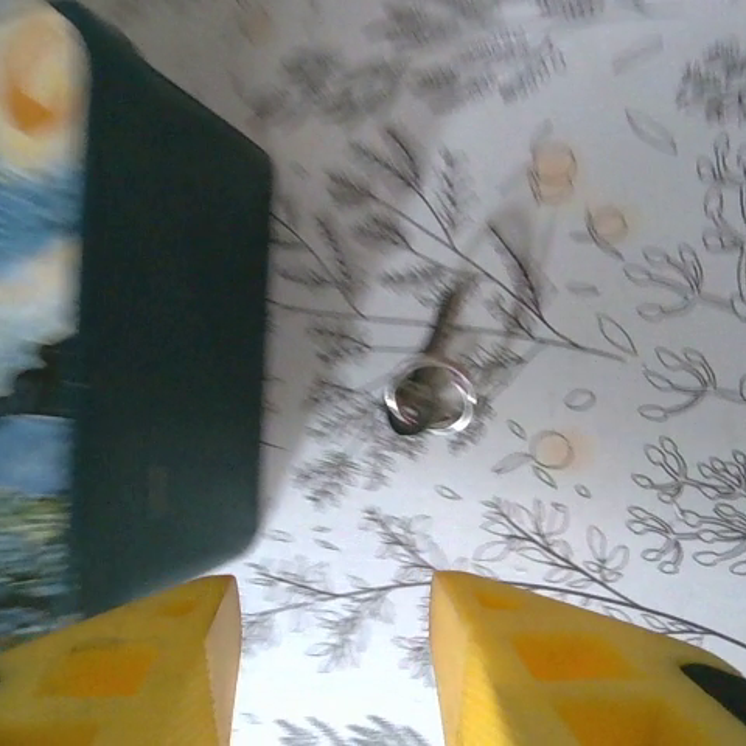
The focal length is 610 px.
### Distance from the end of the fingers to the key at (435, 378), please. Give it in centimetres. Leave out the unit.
7.8

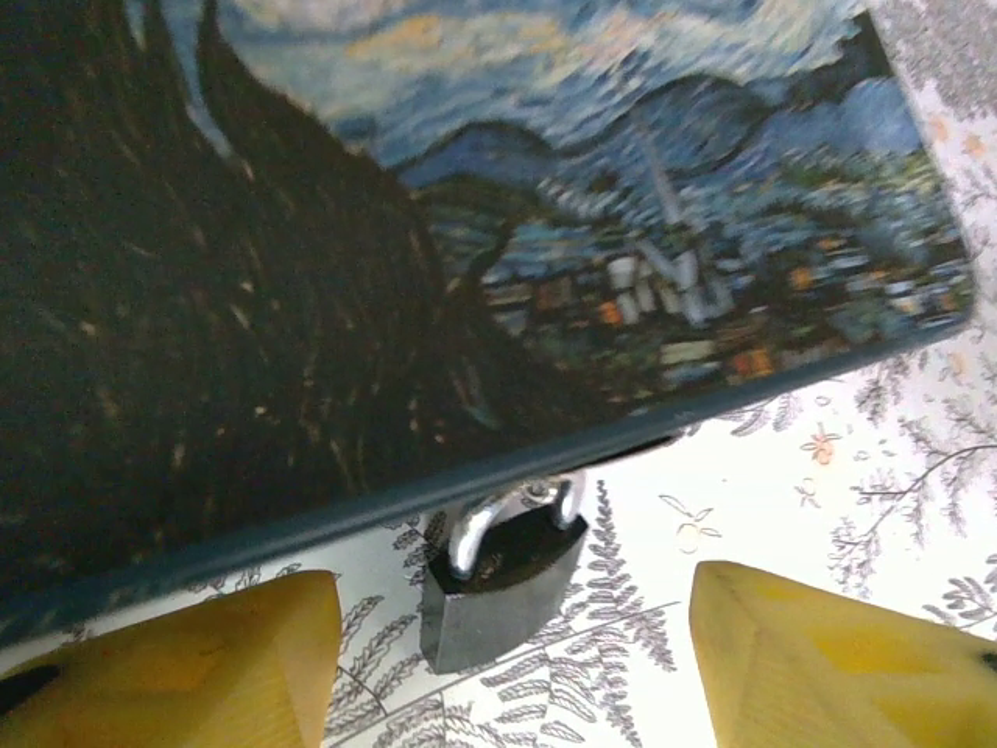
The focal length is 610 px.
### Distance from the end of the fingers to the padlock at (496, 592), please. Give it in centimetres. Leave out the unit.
1.3

